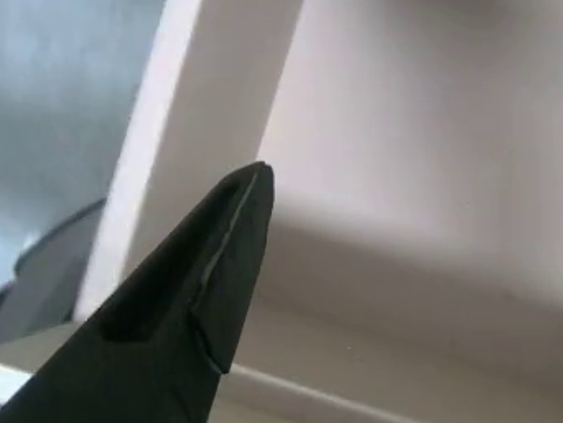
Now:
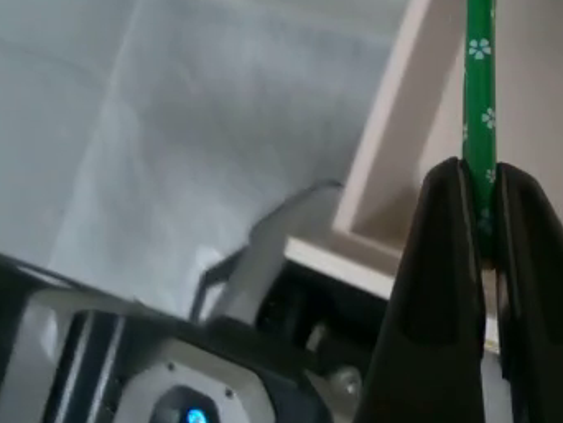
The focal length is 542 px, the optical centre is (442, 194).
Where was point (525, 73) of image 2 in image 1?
[408, 35]
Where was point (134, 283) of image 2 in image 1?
out of view
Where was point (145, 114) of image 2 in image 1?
out of view
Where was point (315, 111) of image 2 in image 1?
[123, 86]
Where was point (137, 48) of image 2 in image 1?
out of view
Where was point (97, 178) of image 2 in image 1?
out of view
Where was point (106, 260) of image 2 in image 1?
out of view
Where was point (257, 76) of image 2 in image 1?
[33, 38]
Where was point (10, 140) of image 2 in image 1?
out of view
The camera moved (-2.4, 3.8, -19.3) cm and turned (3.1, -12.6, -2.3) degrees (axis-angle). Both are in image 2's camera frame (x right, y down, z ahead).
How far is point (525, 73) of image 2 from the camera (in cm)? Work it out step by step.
In image 1: (408, 35)
Lens distortion: small
Without the rotation = (408, 35) rotated by (-3.1, 12.6, 2.3) degrees = (533, 66)
Parallax in x = 533 - 525 = 8 px, too small to triangulate
Depth by eye: about 61.1 cm
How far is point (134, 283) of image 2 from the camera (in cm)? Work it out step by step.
In image 1: out of view, so can't triangulate
Depth by eye: about 116.4 cm
